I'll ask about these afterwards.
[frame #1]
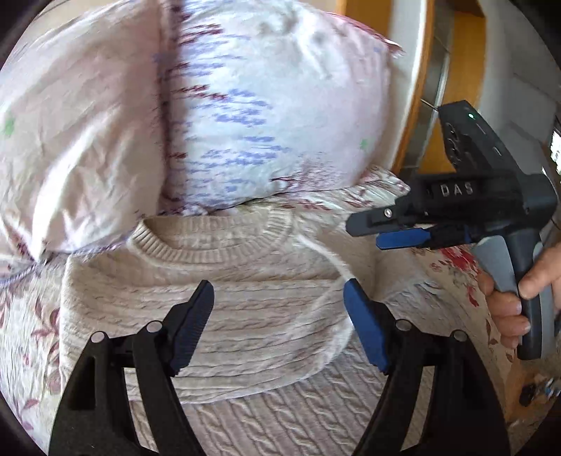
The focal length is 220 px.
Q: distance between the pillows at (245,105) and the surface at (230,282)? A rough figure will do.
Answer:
209 millimeters
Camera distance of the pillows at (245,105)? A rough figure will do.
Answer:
233 millimeters
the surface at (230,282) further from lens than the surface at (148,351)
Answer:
yes
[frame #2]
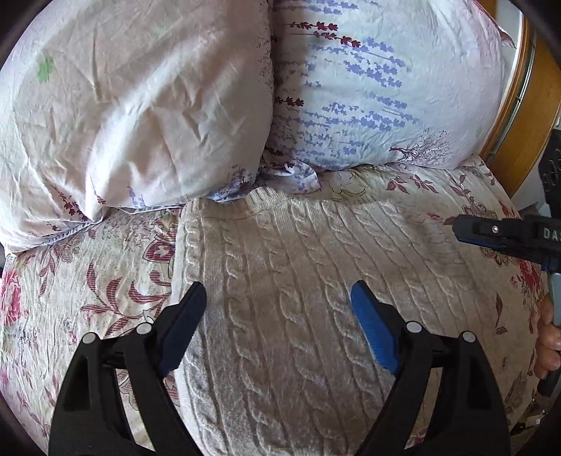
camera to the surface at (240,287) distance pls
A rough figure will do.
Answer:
125 millimeters
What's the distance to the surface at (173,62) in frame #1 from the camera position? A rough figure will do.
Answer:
188 millimeters
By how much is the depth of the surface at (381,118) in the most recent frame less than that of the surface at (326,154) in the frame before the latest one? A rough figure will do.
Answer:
121 millimeters
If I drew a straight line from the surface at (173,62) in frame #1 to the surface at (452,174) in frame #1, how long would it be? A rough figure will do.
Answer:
311 millimeters
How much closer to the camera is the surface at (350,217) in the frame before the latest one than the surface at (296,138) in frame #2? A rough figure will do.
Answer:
65 millimeters
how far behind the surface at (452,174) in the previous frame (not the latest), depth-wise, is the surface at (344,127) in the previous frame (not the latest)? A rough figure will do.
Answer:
204 millimeters
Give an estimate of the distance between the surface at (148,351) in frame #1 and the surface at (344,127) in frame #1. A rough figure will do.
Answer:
342 millimeters
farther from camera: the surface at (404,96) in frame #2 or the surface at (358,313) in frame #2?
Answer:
the surface at (404,96) in frame #2
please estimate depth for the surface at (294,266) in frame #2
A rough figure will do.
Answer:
143 millimeters
